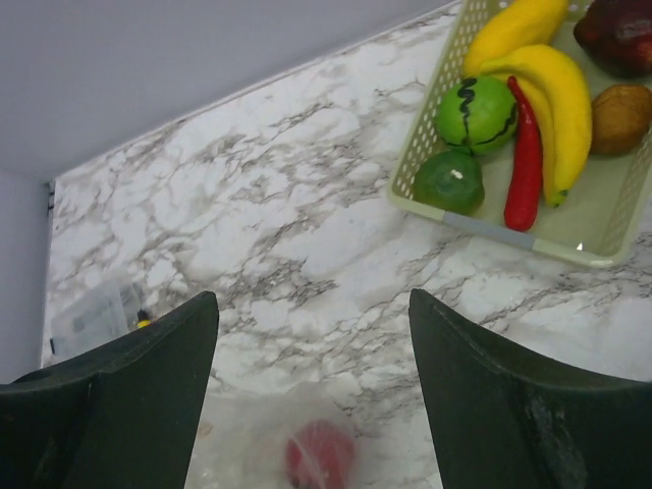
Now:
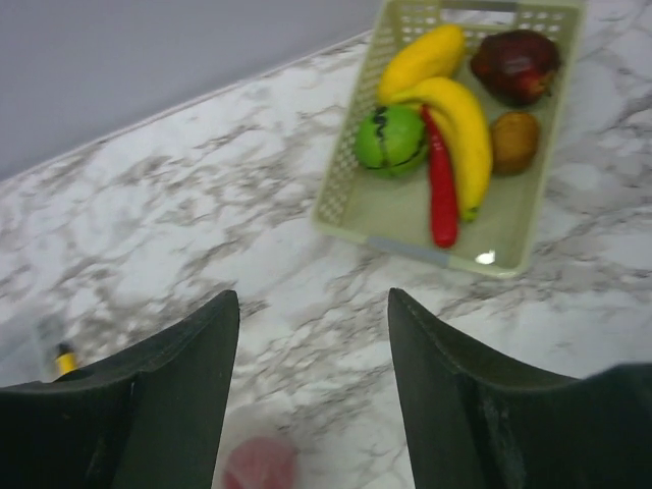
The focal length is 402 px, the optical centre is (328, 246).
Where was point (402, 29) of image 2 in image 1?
out of view
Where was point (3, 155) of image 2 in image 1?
[96, 133]
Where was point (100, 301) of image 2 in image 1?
[176, 272]
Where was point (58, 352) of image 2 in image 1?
[138, 318]
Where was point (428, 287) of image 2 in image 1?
[509, 275]
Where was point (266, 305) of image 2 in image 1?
[335, 285]
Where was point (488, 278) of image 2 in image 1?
[579, 268]
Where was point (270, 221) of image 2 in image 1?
[342, 200]
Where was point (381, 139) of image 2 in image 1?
[465, 114]
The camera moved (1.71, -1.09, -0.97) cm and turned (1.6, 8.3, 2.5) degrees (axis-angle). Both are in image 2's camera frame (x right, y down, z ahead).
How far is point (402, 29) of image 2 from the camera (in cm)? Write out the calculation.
In image 1: out of view, so can't triangulate
Depth by eye ≈ 48.9 cm
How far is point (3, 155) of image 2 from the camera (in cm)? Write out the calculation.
In image 1: (96, 133)
Lens distortion: small
With the camera's turn undone = (96, 133) rotated by (-1.6, -8.3, -2.5) degrees = (8, 147)
Shift in y = 147 - 155 = -8 px, too small to triangulate
Depth by eye ≈ 63.5 cm
